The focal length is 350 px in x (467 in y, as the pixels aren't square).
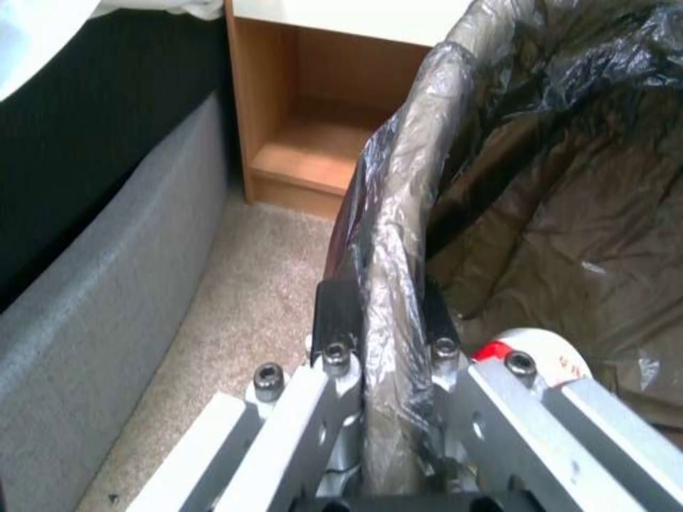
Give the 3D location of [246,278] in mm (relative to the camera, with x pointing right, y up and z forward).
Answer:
(-165, -26, 609)

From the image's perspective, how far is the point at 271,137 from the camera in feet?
2.460

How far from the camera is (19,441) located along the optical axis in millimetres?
295

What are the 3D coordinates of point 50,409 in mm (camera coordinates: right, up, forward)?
(-274, -107, 324)

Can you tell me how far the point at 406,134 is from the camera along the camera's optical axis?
0.126m

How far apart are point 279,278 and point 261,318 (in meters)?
0.072

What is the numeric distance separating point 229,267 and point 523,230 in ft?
1.665

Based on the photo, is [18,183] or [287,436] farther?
[18,183]

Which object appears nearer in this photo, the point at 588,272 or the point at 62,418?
the point at 588,272

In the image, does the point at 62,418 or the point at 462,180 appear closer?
the point at 462,180

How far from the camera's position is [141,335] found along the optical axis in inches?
17.45

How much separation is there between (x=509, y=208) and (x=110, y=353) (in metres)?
0.424

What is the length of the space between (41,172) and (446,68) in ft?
1.266

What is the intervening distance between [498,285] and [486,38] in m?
0.128

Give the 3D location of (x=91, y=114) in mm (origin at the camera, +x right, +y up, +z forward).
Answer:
(-270, 118, 372)

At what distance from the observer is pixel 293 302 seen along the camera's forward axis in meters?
0.588

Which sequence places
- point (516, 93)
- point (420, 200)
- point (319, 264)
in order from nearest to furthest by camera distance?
1. point (420, 200)
2. point (516, 93)
3. point (319, 264)

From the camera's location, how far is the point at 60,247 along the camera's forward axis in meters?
0.378

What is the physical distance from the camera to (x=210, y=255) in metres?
0.632

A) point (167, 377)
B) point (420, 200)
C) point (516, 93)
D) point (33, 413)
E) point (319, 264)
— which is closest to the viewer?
point (420, 200)

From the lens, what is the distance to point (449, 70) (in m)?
0.139

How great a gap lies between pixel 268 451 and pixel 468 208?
0.575 feet

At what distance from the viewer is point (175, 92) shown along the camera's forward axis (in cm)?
50.0
